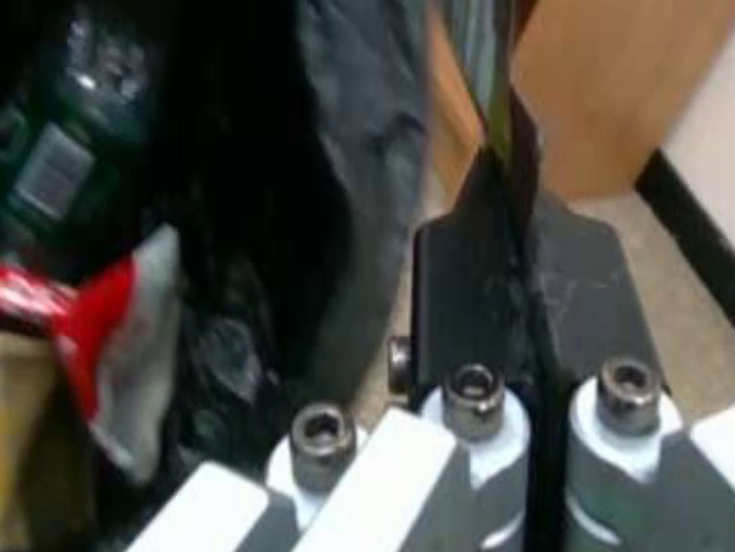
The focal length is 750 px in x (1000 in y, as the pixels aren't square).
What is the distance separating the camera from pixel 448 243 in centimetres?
12.2

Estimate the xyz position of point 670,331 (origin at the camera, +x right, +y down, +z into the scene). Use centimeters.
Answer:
(32.4, 4.4, 77.2)

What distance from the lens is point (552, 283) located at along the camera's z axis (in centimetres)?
11.2

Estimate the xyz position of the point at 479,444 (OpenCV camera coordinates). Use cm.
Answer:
(1.4, 1.6, 9.4)

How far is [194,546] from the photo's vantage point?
0.074m

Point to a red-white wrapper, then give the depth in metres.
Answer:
(61, 318), 0.281 metres

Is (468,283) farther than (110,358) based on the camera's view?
No

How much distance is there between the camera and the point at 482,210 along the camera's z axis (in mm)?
128

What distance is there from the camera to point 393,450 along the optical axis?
81 mm

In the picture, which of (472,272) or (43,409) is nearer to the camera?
(472,272)

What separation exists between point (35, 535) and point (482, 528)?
0.258 metres

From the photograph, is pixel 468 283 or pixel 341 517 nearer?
pixel 341 517

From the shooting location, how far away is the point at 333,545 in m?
0.071

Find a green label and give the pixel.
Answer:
(61,139)

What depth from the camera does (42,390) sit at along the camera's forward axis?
29.3 centimetres

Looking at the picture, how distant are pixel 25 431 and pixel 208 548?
244mm

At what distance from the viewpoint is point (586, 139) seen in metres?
0.761
